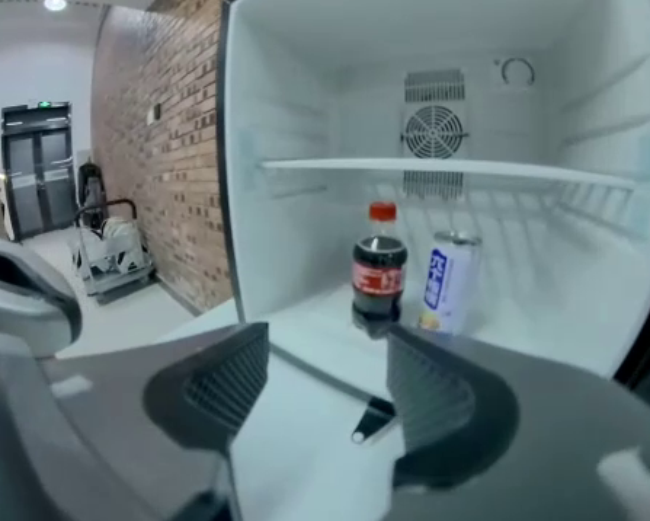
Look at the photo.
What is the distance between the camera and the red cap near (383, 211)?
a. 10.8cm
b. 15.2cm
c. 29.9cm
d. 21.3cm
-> d
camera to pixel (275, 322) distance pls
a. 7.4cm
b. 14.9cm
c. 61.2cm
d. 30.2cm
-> d
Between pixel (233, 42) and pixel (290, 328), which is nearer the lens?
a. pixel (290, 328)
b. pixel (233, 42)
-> b
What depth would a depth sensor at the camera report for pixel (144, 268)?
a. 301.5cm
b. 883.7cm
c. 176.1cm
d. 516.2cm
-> c
